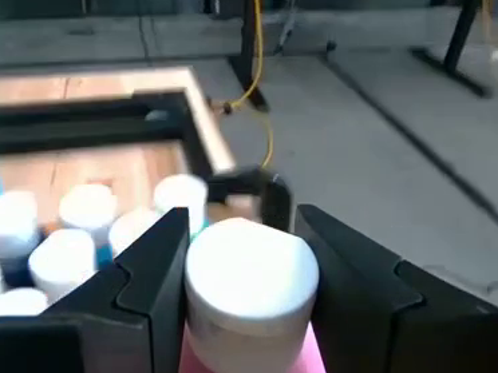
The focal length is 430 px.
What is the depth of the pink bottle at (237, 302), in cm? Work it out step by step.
Actual size ≈ 2.3 cm
Opposite edges: (188, 302), (313, 302)
Size in pixels = 313 − 188 = 125 px
Distance = focal length × actual size ÷ size in pixels = 430 × 2.3 ÷ 125 = 7.9 cm
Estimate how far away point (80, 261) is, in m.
0.18
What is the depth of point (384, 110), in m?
2.34
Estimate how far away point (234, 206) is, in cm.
35.0
